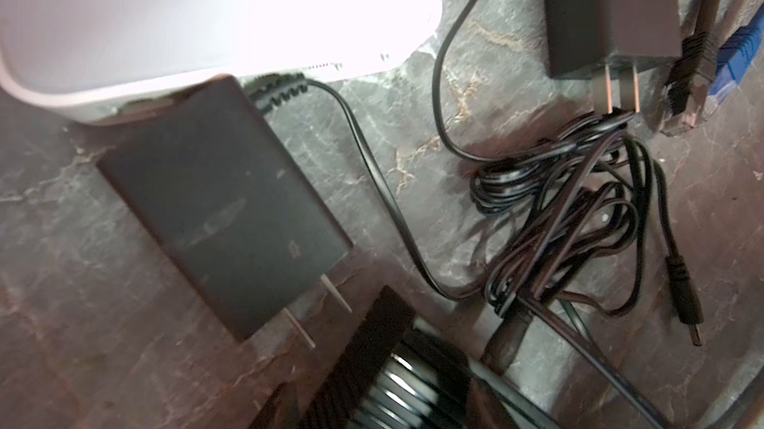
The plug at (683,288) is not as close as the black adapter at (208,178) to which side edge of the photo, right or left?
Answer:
Left
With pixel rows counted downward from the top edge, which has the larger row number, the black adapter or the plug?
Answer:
The plug
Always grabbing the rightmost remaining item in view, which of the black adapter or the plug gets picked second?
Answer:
The black adapter
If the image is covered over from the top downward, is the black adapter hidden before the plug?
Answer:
Yes
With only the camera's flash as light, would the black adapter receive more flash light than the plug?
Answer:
Yes
